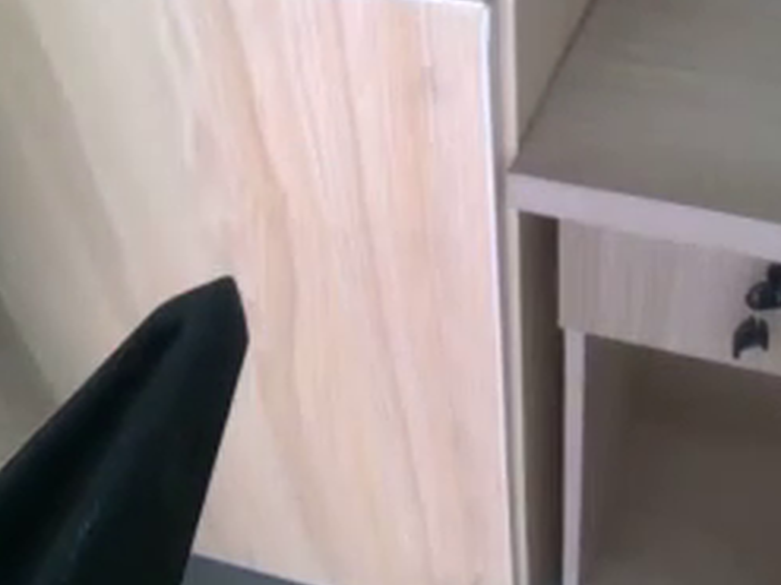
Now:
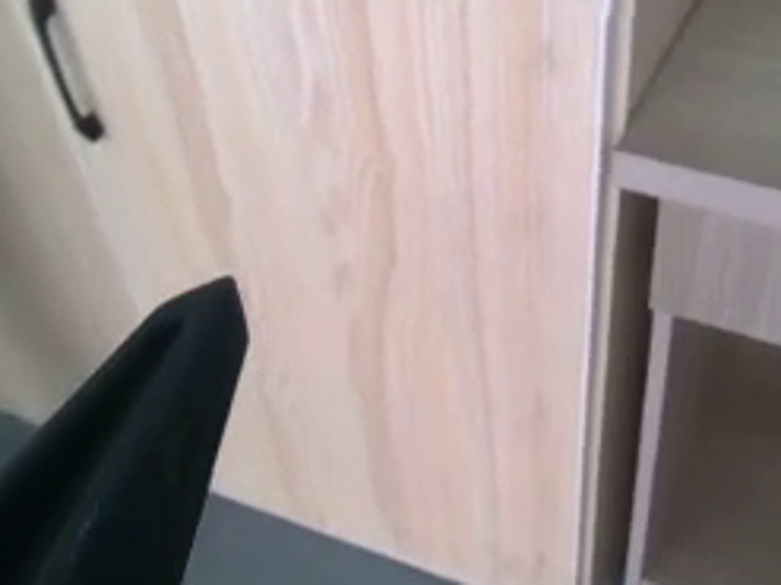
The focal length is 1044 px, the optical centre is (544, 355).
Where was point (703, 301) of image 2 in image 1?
[612, 318]
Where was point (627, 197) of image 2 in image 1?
[526, 219]
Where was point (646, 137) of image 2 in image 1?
[540, 157]
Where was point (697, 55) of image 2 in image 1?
[588, 69]
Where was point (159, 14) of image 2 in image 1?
[26, 58]
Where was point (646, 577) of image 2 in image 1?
out of view
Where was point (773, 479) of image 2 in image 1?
[704, 481]
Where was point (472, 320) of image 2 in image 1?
[382, 351]
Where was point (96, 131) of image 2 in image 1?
out of view
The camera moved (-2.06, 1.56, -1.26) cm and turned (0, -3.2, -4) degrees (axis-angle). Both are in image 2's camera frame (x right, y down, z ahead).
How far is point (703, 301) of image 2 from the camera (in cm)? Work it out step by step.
In image 1: (612, 318)
Lens distortion: small
Corrected for the turn = (612, 318) rotated by (0, 3.2, 4) degrees = (673, 325)
Disparity in x = 673 - 703 = -30 px
Pixels from centre = 673 - 544 = 129 px
Depth = (focal length * move right - pixels from centre * move ahead) / disparity = (1044 * (-2.06) - 129 * (-1.26)) / (-30) = (-2150.64 - (-162.54)) / (-30) = -1988.1 / (-30) = 66.3 cm
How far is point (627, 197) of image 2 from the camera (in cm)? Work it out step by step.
In image 1: (526, 219)
Lens distortion: small
Corrected for the turn = (526, 219) rotated by (0, 3.2, 4) degrees = (594, 220)
Disparity in x = 594 - 627 = -33 px
Pixels from centre = 594 - 544 = 50 px
Depth = (focal length * move right - pixels from centre * move ahead) / disparity = (1044 * (-2.06) - 50 * (-1.26)) / (-33) = (-2150.64 - (-63)) / (-33) = -2087.64 / (-33) = 63.3 cm
